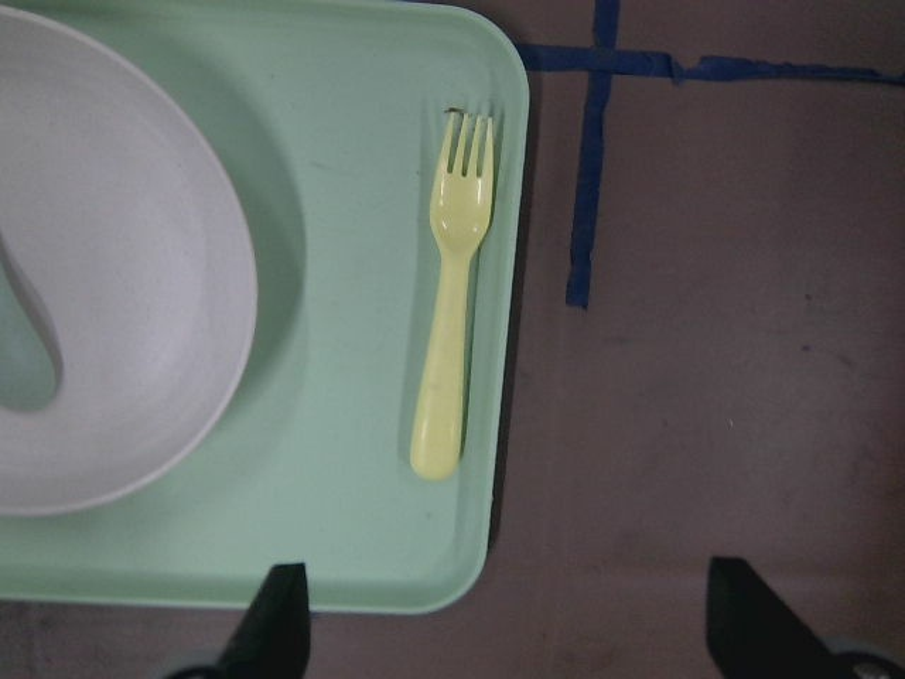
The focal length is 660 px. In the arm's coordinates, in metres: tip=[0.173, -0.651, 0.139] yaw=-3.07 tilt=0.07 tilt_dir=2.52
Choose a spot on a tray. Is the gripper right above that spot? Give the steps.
Tray: at (318, 99)
Where the gripper would land: (467, 423)
Error right in the image: about -0.058 m
Error up in the image: about 0.140 m
Image right, in the arm's axes = (cos(yaw), sin(yaw)) = (cos(-3.07), sin(-3.07)) = (-0.997, -0.072)
Image up, in the arm's axes = (-sin(yaw), cos(yaw)) = (0.072, -0.997)
Move = error right * image right + error up * image up = -0.058 * (-0.997, -0.072) + 0.140 * (0.072, -0.997) = (0.068, -0.135) m
Goal = tip + move = (0.173, -0.651) + (0.068, -0.135) = (0.241, -0.786) m
Distance to move = sqrt(0.068^2 + (-0.135)^2) = 0.151 m
Lined up (within 0.02 m)? 0.151 >= 0.02, so no
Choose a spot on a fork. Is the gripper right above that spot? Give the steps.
Fork: at (463, 180)
Where the gripper would land: (467, 423)
Error right in the image: about 0.000 m
Error up in the image: about 0.106 m
Image right, in the arm's axes = (cos(yaw), sin(yaw)) = (cos(-3.07), sin(-3.07)) = (-0.997, -0.072)
Image up, in the arm's axes = (-sin(yaw), cos(yaw)) = (0.072, -0.997)
Move = error right * image right + error up * image up = 0.000 * (-0.997, -0.072) + 0.106 * (0.072, -0.997) = (0.008, -0.106) m
Goal = tip + move = (0.173, -0.651) + (0.008, -0.106) = (0.181, -0.757) m
Distance to move = sqrt(0.008^2 + (-0.106)^2) = 0.106 m
Lined up (within 0.02 m)? 0.106 >= 0.02, so no
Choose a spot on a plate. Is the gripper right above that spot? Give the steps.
Plate: at (127, 253)
Where the gripper would land: (467, 423)
Error right in the image: about -0.140 m
Error up in the image: about 0.079 m
Image right, in the arm's axes = (cos(yaw), sin(yaw)) = (cos(-3.07), sin(-3.07)) = (-0.997, -0.072)
Image up, in the arm's axes = (-sin(yaw), cos(yaw)) = (0.072, -0.997)
Move = error right * image right + error up * image up = -0.140 * (-0.997, -0.072) + 0.079 * (0.072, -0.997) = (0.145, -0.069) m
Goal = tip + move = (0.173, -0.651) + (0.145, -0.069) = (0.318, -0.720) m
Distance to move = sqrt(0.145^2 + (-0.069)^2) = 0.161 m
Lined up (within 0.02 m)? 0.161 >= 0.02, so no
